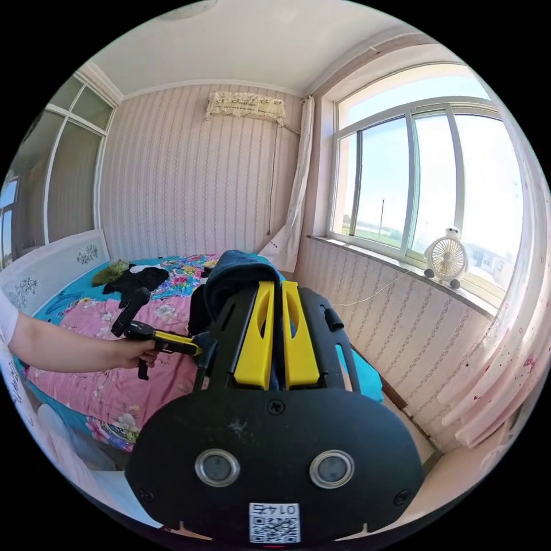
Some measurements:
how much farther point column 262, row 145 is than point column 342, row 141: 1 ft.
point column 327, row 231 distance from lens: 6 ft.
point column 196, row 157 depth estimate: 5 ft.
point column 211, row 176 z distance from camera: 5 ft.
more remote of point column 187, row 190 and point column 155, row 376: Point column 187, row 190.
point column 327, row 231 distance from point column 211, row 176: 5 ft.
Distance (point column 262, row 145, point column 342, row 141): 3 ft.
